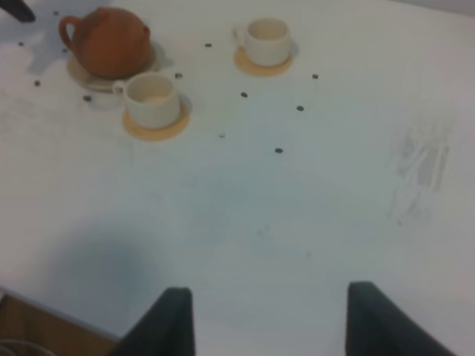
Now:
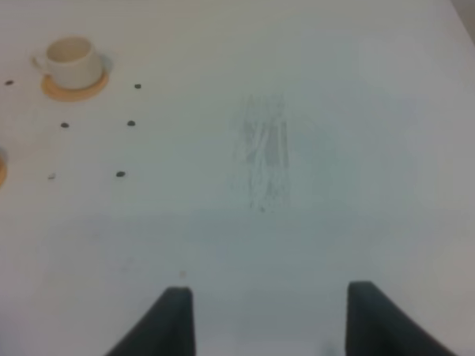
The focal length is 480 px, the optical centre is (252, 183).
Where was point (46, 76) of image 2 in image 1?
[240, 48]
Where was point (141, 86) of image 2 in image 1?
[317, 77]
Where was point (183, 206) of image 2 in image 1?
[326, 196]
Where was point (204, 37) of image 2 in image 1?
[390, 46]
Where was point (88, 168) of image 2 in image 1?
[253, 137]
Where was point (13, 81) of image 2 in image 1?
[211, 45]
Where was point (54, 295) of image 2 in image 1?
[199, 234]
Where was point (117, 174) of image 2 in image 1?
[275, 150]
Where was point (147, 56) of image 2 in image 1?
[331, 51]
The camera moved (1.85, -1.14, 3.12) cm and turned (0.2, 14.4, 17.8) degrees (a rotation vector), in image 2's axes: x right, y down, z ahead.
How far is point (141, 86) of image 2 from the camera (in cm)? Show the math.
In image 1: (317, 77)
Lens distortion: small
Corrected for the turn = (317, 77) rotated by (-0.2, -14.4, -17.8) degrees = (162, 82)
Disparity in x = 162 − 141 = 21 px
Pixels from centre = 162 − 252 = -90 px
Depth = (focal length × move right − pixels from centre × move ahead) ÷ disparity = (480 × 1.85 − (-90) × 3.12) ÷ 21 = (888 − (-280.8)) ÷ 21 = 1168.8 ÷ 21 = 55.7 cm
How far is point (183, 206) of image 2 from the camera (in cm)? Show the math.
In image 1: (326, 196)
Lens distortion: small
Corrected for the turn = (326, 196) rotated by (-0.2, -14.4, -17.8) degrees = (207, 193)
Disparity in x = 207 − 183 = 24 px
Pixels from centre = 207 − 252 = -45 px
Depth = (focal length × move right − pixels from centre × move ahead) ÷ disparity = (480 × 1.85 − (-45) × 3.12) ÷ 24 = (888 − (-140.4)) ÷ 24 = 1028.4 ÷ 24 = 42.9 cm
